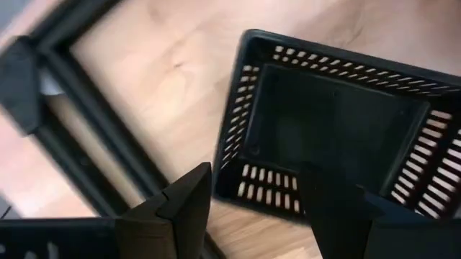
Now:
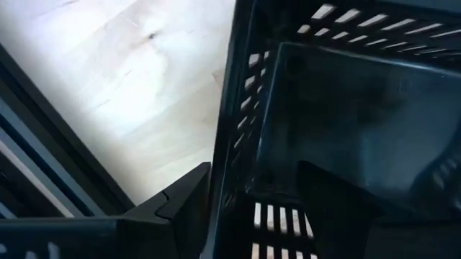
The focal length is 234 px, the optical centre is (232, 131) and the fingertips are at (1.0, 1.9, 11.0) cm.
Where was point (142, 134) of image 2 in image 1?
[170, 128]
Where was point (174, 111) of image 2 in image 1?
[191, 110]
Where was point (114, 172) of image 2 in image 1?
[154, 156]
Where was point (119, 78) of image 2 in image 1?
[157, 92]
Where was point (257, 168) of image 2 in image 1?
[246, 142]
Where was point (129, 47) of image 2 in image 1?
[163, 73]
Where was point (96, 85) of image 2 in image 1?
[143, 97]
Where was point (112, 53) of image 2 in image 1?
[153, 77]
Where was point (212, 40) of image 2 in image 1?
[214, 64]
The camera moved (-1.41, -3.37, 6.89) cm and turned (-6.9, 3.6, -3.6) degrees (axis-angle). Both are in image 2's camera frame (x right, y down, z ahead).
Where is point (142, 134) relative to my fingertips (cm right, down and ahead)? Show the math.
Same point in image 1: (170, 128)
Lens distortion: small
With the camera's turn undone = (170, 128) rotated by (6.9, -3.6, 3.6) degrees = (154, 95)
Parallax in y = 95 - 134 = -39 px
Pixels from centre = 95 - 131 = -36 px
Depth = (focal length × move down - pixels from centre × move ahead) / parallax = (234 × (-3.37) - (-36) × 6.89) / (-39) = (-788.58 - (-248.04)) / (-39) = -540.54 / (-39) = 13.9 cm
Right of the camera = (x - centre x) × depth / focal length = (142 - 232) × 13.9 / 234 = -5.3 cm
Down from the camera = (y - centre y) × depth / focal length = (134 - 131) × 13.9 / 234 = 0.2 cm
From the fingertips = (right, down, depth) - fingertips = (-5.3, 0.2, 13.9) - (1.0, 1.9, 11.0) = (-6.3, -1.7, 2.9) cm
Would closing now pinch that exact spot? no
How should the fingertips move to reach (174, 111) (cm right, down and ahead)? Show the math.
Same point in image 1: (191, 110)
Lens distortion: small
With the camera's turn undone = (191, 110) rotated by (6.9, -3.6, 3.6) degrees = (177, 78)
Parallax in y = 78 - 111 = -33 px
Pixels from centre = 78 - 131 = -53 px
Depth = (focal length × move down - pixels from centre × move ahead) / parallax = (234 × (-3.37) - (-53) × 6.89) / (-33) = (-788.58 - (-365.17)) / (-33) = -423.41 / (-33) = 12.8 cm
Right of the camera = (x - centre x) × depth / focal length = (174 - 232) × 12.8 / 234 = -3.2 cm
Down from the camera = (y - centre y) × depth / focal length = (111 - 131) × 12.8 / 234 = -1.1 cm
From the fingertips = (right, down, depth) - fingertips = (-3.2, -1.1, 12.8) - (1.0, 1.9, 11.0) = (-4.2, -3.0, 1.8) cm
Would closing now pinch that exact spot? no
